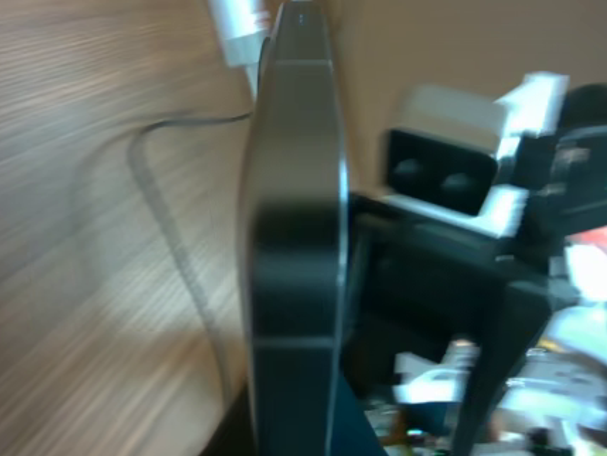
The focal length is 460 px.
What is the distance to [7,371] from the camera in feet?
0.90

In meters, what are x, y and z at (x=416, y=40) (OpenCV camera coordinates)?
(0.206, -0.341, 0.832)

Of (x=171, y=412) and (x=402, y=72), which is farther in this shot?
(x=402, y=72)

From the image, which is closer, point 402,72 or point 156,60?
point 156,60

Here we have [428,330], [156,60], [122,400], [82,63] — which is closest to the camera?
[428,330]

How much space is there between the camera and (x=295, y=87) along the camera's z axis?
65 millimetres

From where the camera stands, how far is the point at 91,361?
1.082ft

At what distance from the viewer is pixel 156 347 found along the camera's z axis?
1.286ft

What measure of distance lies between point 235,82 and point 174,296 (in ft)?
0.83

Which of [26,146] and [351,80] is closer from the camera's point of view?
[26,146]

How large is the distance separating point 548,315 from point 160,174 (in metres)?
0.33

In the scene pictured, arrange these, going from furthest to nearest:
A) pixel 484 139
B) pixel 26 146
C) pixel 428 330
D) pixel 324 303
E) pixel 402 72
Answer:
1. pixel 402 72
2. pixel 26 146
3. pixel 428 330
4. pixel 484 139
5. pixel 324 303

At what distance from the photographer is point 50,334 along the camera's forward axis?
0.30 metres

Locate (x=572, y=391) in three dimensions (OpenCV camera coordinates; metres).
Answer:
(0.230, 0.140, 0.392)

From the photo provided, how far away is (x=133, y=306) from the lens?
0.37m

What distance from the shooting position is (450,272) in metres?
0.19

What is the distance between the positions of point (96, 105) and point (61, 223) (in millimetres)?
94

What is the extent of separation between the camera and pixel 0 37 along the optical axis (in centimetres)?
27.5

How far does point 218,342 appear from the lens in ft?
1.56

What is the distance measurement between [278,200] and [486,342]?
0.15 meters

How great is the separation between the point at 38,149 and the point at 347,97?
0.69m

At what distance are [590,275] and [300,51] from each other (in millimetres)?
323

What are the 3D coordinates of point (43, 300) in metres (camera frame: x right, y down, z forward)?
(-0.170, 0.048, 0.296)
